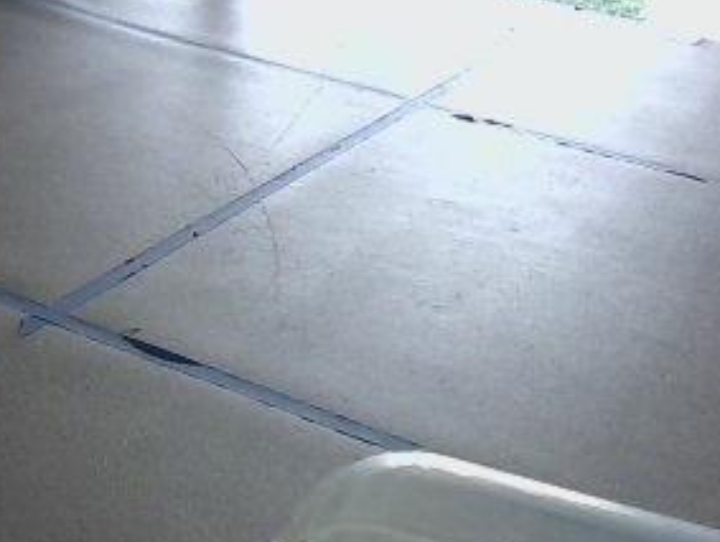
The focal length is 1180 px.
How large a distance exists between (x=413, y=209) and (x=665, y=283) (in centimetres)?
14.4

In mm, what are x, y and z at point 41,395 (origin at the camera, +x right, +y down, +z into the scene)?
(-123, 48, 451)

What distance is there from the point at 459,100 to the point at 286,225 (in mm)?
284

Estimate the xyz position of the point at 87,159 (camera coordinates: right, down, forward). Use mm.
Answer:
(-155, -63, 681)

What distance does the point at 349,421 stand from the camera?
1.523ft

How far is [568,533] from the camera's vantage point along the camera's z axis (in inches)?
7.40

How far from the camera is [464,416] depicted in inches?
18.85

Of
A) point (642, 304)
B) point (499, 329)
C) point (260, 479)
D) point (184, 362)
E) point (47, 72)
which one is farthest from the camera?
point (47, 72)

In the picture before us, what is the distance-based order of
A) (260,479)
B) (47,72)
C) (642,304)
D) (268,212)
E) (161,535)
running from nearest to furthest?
(161,535)
(260,479)
(642,304)
(268,212)
(47,72)

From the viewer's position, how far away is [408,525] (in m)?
0.190

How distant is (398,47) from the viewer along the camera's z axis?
985mm

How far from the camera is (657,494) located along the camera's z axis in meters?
0.443

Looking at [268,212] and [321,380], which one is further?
[268,212]

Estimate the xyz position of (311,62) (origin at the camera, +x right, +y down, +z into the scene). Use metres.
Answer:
(-0.037, -0.156, 0.916)

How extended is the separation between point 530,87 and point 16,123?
396 millimetres

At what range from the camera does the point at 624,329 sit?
0.568 meters

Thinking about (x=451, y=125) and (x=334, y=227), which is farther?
(x=451, y=125)

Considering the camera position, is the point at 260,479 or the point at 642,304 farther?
the point at 642,304

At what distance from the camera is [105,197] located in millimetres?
632

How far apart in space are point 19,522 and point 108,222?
249 millimetres

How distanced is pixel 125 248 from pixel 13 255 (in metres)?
0.054

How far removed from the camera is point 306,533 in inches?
7.61

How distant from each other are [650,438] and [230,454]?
6.83 inches
